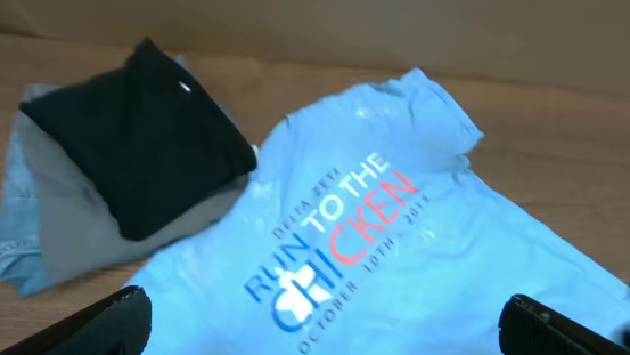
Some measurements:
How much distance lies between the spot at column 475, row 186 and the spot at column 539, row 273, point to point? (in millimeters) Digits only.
166
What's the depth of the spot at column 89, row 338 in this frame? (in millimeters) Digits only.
74
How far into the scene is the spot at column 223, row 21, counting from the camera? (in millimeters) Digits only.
607
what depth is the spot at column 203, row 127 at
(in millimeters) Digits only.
493
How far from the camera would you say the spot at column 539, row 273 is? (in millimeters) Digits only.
568
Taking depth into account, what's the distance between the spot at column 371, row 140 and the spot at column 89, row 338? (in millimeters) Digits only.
590
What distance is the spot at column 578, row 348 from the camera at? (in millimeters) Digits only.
66
